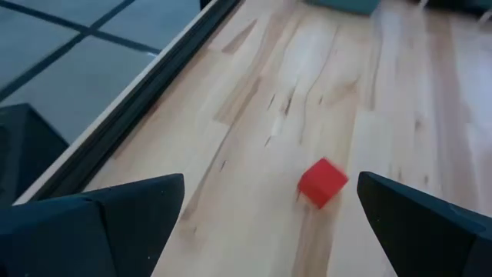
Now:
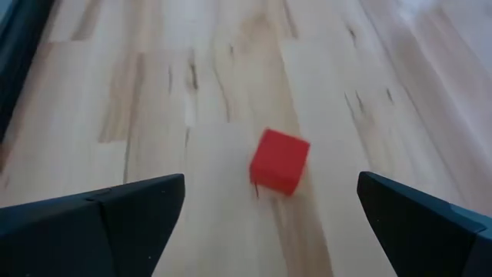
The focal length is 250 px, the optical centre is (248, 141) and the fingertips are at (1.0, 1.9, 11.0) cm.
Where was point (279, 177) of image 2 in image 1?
[318, 191]
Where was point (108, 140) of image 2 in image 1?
[219, 120]
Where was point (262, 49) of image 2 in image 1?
[342, 109]
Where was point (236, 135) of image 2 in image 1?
[300, 155]
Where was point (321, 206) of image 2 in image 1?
[339, 226]
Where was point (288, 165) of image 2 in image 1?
[328, 185]
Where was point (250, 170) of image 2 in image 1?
[301, 179]
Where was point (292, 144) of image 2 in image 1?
[336, 174]
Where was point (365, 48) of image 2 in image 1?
[424, 140]
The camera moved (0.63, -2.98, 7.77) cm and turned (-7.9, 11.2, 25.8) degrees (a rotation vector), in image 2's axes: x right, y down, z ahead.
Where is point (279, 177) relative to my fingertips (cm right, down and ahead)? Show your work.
Same point in image 1: (318, 191)
Lens distortion: small
Without the rotation = (318, 191) rotated by (7.9, -11.2, -25.8) degrees = (275, 133)
Shift in y = 133 - 177 = -44 px
Pixels from centre = 133 - 141 = -8 px
Depth = (focal length * move down - pixels from centre * move ahead) / shift = (250 * (-2.98) - (-8) * 7.77) / (-44) = (-745 - (-62.16)) / (-44) = -682.84 / (-44) = 15.5 cm
Right of the camera = (x - centre x) * depth / focal length = (279 - 248) * 15.5 / 250 = 1.9 cm
Down from the camera = (y - centre y) * depth / focal length = (177 - 141) * 15.5 / 250 = 2.2 cm
From the fingertips = (right, down, depth) - fingertips = (1.9, 2.2, 15.5) - (1.0, 1.9, 11.0) = (0.9, 0.3, 4.5) cm
Between the fingers? no
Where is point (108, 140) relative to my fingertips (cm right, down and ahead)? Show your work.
Same point in image 1: (219, 120)
Lens distortion: small
Without the rotation = (219, 120) rotated by (7.9, -11.2, -25.8) degrees = (154, 111)
Shift in x = 154 - 108 = 46 px
Pixels from centre = 154 - 248 = -94 px
Depth = (focal length * move right - pixels from centre * move ahead) / shift = (250 * 0.63 - (-94) * 7.77) / 46 = (157.5 - (-730.38)) / 46 = 887.88 / 46 = 19.3 cm
Right of the camera = (x - centre x) * depth / focal length = (108 - 248) * 19.3 / 250 = -10.8 cm
Down from the camera = (y - centre y) * depth / focal length = (140 - 141) * 19.3 / 250 = -0.1 cm
From the fingertips = (right, down, depth) - fingertips = (-10.8, -0.1, 19.3) - (1.0, 1.9, 11.0) = (-11.8, -2.0, 8.3) cm
Between the fingers? no
